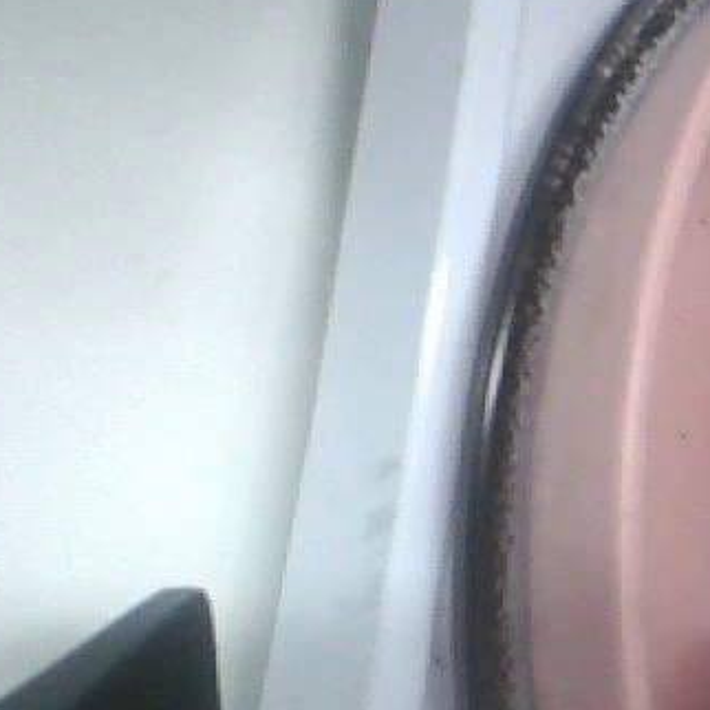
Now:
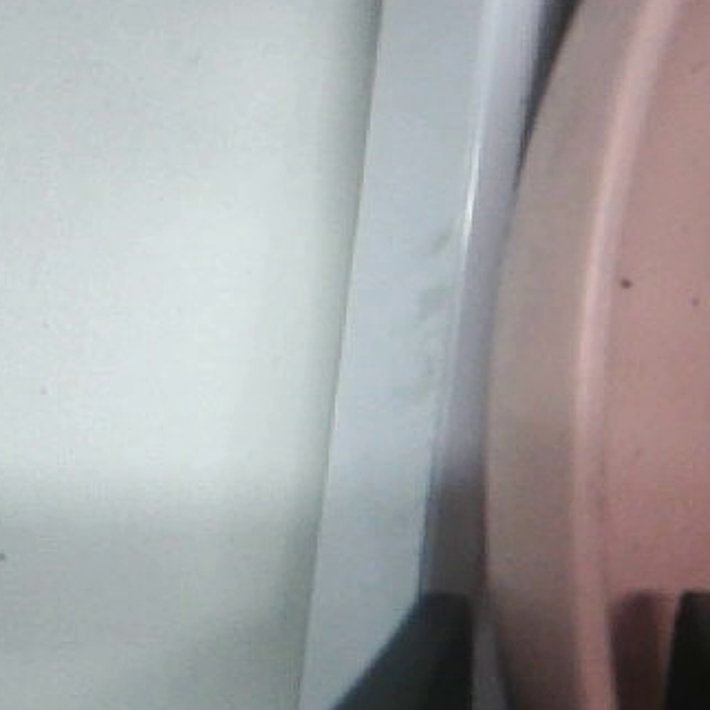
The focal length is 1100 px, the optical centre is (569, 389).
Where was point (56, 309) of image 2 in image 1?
[14, 510]
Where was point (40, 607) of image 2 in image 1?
out of view
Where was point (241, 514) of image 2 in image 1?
hidden
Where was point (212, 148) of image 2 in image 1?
[176, 356]
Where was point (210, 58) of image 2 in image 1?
[181, 274]
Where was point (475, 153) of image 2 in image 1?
[426, 389]
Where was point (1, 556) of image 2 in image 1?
out of view
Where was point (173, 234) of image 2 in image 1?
[132, 437]
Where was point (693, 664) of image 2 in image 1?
on the gripper
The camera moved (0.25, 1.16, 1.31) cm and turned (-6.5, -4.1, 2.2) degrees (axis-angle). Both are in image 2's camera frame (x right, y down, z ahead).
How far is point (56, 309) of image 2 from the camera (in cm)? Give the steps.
In image 1: (14, 510)
Lens distortion: small
Corrected for the turn = (14, 510) rotated by (6.5, 4.1, -2.2) degrees = (115, 402)
Shift in y = 402 − 309 = 93 px
Pixels from centre = 402 − 389 = 13 px
Depth = (focal length × move down − pixels from centre × move ahead) ÷ shift = (1100 × 1.16 − 13 × 1.31) ÷ 93 = (1276 − 17.03) ÷ 93 = 1258.97 ÷ 93 = 13.5 cm
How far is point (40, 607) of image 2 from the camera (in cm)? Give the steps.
In image 1: out of view, so can't triangulate
Depth by eye ≈ 14.0 cm
